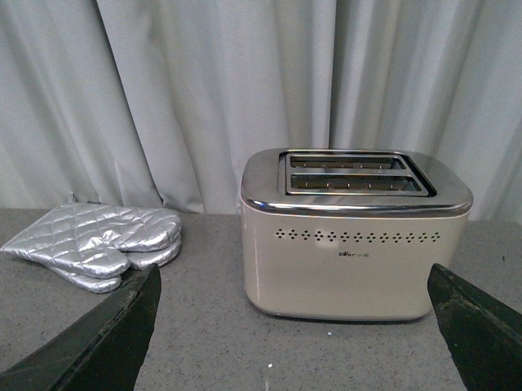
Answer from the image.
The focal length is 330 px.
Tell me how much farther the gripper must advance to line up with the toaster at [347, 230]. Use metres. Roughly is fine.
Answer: 0.19 m
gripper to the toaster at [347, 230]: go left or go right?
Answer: right
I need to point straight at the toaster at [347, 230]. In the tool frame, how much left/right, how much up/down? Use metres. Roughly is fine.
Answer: right by 0.08 m, down by 0.12 m
